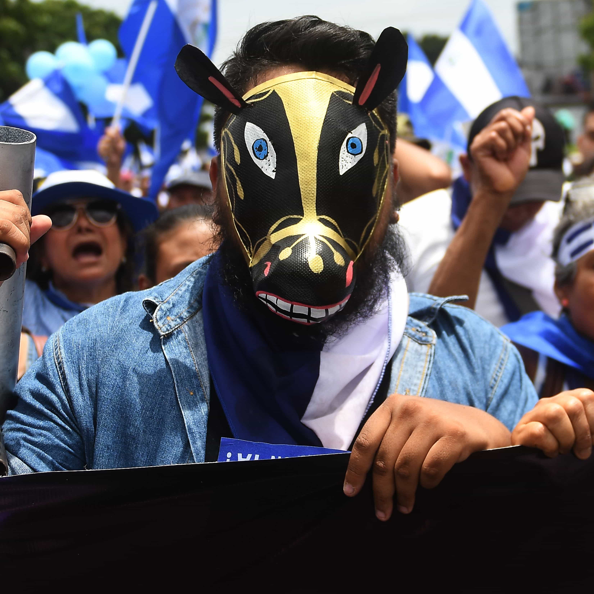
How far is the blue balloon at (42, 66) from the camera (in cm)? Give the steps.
Endpoints: (25, 66), (58, 66)
Physical span ≈ 25.5 cm
Apparent span = 58 − 25 = 33 px
Focal length ≈ 920 px
Distance from the camera = focal length × physical span / apparent span = 920 × 25.5 / 33 = 710.9 cm
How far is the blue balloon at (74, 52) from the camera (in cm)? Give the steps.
Endpoints: (55, 55), (91, 56)
Physical span ≈ 26.3 cm
Apparent span = √((91 − 55)² + (56 − 55)²) = 36 px
Distance from the camera = focal length × physical span / apparent span = 920 × 26.3 / 36 = 672.1 cm
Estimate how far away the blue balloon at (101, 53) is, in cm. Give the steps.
Endpoints: (95, 39), (109, 68)
Physical span ≈ 24.6 cm
Apparent span = √((109 − 95)² + (68 − 39)²) = 32 px
Distance from the camera = focal length × physical span / apparent span = 920 × 24.6 / 32 = 707.2 cm
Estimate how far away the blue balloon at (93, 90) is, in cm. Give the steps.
Endpoints: (80, 100), (105, 79)
Physical span ≈ 24.1 cm
Apparent span = √((105 − 80)² + (100 − 79)²) = 33 px
Distance from the camera = focal length × physical span / apparent span = 920 × 24.1 / 33 = 671.9 cm
